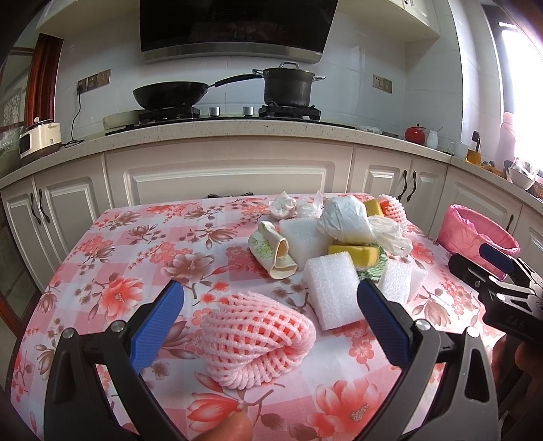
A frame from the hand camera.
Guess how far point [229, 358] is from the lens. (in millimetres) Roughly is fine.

Approximately 126 mm.

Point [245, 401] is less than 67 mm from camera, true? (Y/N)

N

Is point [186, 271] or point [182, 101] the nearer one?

Point [186, 271].

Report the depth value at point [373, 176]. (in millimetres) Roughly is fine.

Maybe 650 mm.

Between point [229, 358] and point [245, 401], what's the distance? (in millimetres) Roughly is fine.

About 63 mm, straight-line.

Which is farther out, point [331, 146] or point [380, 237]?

Point [331, 146] is further away.

